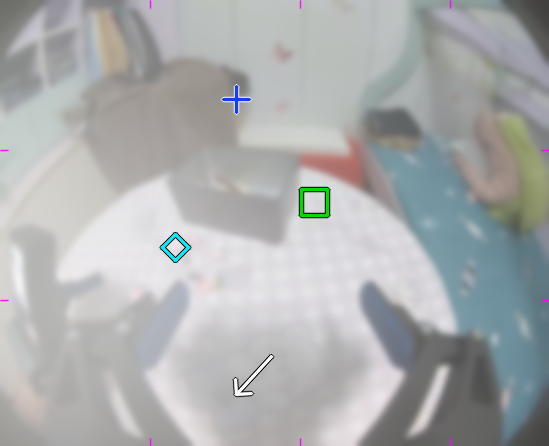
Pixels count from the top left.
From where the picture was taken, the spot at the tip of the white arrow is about 13 centimetres away.
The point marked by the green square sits 29 centimetres from the camera.
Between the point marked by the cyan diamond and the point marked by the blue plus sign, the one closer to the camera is the point marked by the cyan diamond.
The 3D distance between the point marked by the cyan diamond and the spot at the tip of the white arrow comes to 18 centimetres.
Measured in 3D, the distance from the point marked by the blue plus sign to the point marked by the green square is 106 centimetres.
